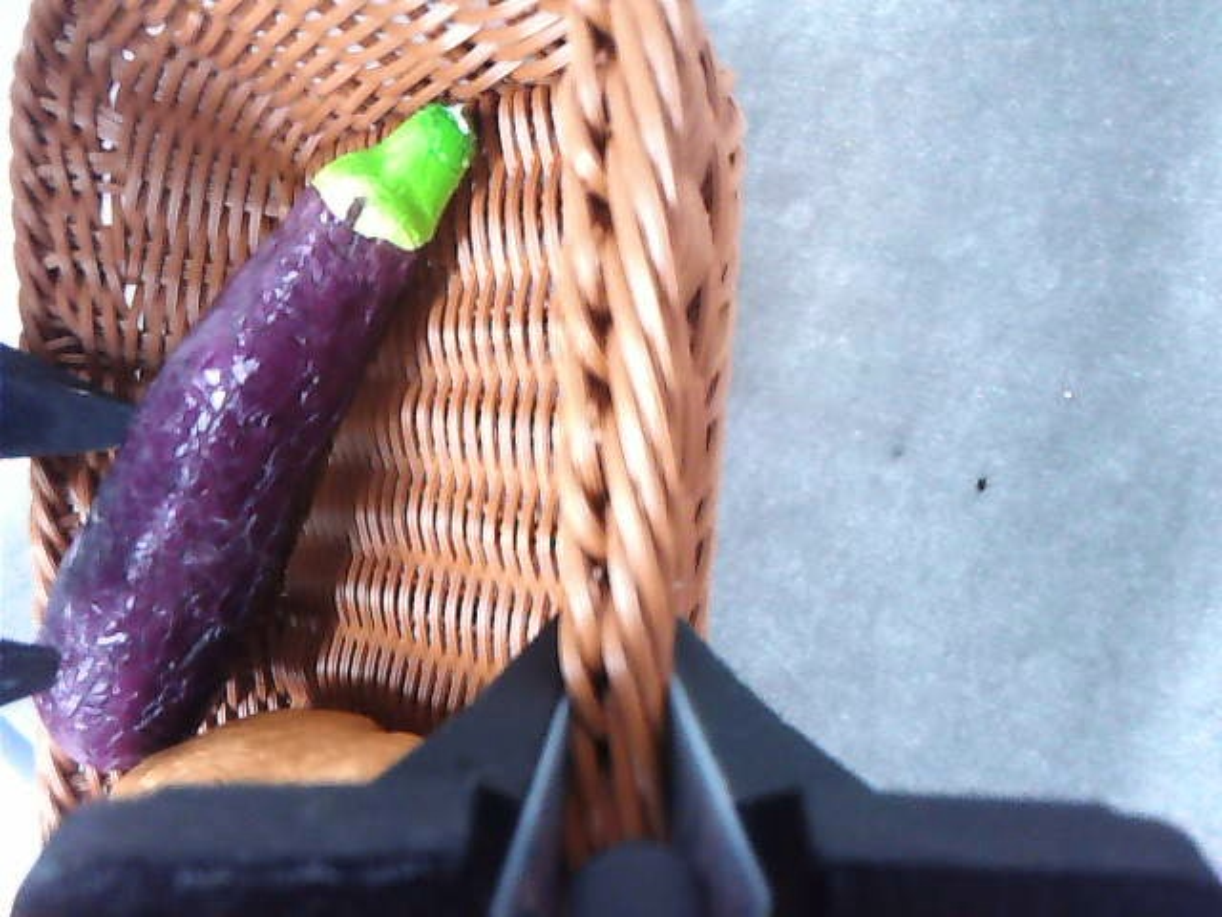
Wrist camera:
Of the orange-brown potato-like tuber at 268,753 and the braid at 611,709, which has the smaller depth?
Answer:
braid
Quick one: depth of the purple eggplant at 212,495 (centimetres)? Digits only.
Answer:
18.4
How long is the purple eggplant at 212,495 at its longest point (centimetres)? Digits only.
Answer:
15.2
